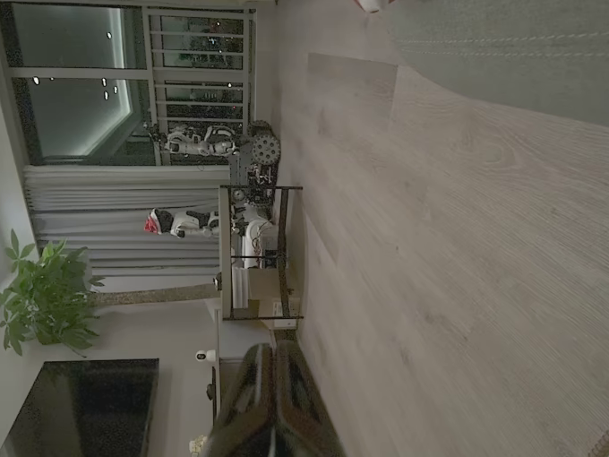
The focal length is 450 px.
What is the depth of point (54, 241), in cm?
413.9
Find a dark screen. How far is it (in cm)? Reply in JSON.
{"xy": [74, 447], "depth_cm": 251.1}
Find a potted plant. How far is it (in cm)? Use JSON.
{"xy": [47, 299], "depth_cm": 378.5}
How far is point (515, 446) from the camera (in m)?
0.761
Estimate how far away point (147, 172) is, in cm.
390.4
